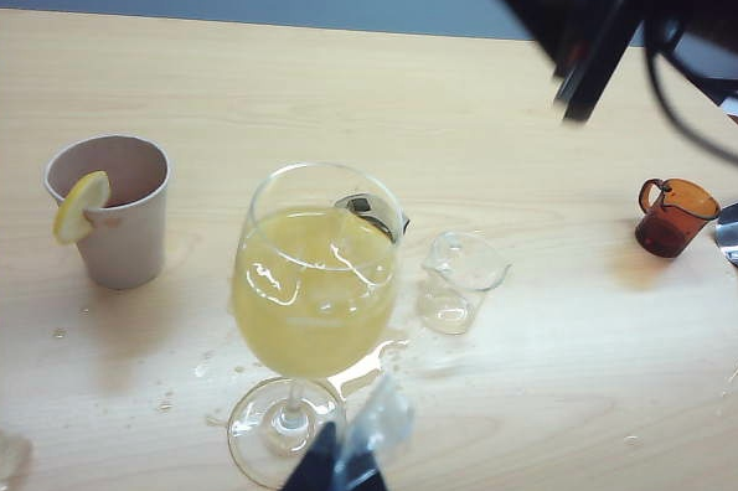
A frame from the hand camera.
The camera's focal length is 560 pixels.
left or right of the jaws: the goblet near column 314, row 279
left

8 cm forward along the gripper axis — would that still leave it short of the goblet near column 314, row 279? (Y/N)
Y

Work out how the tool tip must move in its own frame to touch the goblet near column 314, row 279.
2.7 cm left / 6.0 cm down / 13.3 cm forward

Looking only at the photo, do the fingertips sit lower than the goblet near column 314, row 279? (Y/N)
Y

